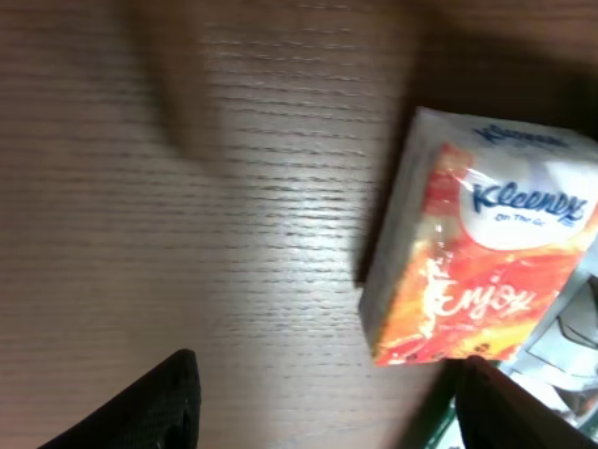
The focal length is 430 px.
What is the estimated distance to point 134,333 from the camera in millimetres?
156

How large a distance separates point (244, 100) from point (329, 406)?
14.2 cm

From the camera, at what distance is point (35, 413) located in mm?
179

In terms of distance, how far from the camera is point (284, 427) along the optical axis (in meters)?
0.198

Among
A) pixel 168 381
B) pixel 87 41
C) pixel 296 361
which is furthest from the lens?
pixel 296 361

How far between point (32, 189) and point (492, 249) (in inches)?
4.80

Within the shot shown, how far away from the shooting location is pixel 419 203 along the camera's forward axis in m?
0.094

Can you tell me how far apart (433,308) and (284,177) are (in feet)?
0.179

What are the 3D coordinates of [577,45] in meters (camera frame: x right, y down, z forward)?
(0.072, -0.046, 0.104)

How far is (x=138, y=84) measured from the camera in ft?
0.349

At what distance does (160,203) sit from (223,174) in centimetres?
2.1

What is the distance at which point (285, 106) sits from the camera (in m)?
0.111

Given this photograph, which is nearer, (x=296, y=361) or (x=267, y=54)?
(x=267, y=54)

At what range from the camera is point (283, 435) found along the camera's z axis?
201 mm

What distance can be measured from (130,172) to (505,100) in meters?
0.104

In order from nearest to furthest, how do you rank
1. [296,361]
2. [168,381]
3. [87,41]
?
[168,381] → [87,41] → [296,361]

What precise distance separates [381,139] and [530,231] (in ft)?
0.150

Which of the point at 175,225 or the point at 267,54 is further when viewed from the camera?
the point at 175,225

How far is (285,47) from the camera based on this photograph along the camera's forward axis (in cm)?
10.3

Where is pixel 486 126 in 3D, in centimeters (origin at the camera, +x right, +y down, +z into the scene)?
(4.5, -2.4, 9.9)

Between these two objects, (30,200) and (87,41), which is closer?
(87,41)

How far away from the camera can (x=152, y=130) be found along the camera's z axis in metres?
0.113

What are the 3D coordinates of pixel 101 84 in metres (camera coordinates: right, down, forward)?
(-0.047, -0.034, 0.106)
